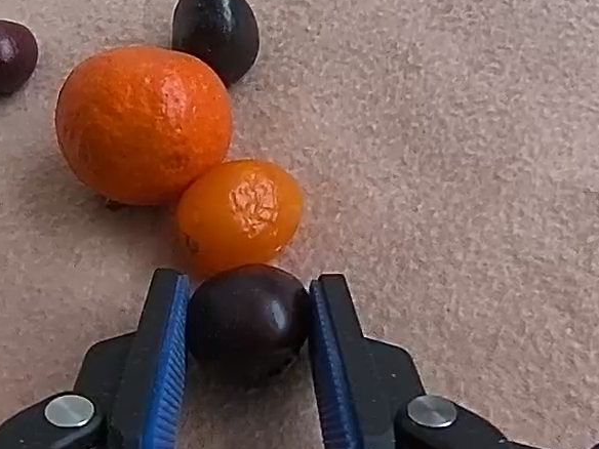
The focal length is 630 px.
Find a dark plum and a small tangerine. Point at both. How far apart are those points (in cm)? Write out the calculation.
Dark plum: pixel (248, 323), depth ~ 10.9 cm
Small tangerine: pixel (240, 215), depth ~ 12.9 cm
Gap in the image plane ~ 1.7 cm
Depth gap = 12.9 - 10.9 = 2.0 cm
Distance = sqrt(gap in the image plane**2 + depth gap**2) = sqrt(1.7**2 + 2.0**2) = 2.6 cm
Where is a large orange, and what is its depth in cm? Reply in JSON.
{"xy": [143, 123], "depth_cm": 13.2}
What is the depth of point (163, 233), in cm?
14.3
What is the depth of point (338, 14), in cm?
18.0
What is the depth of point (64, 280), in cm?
14.0
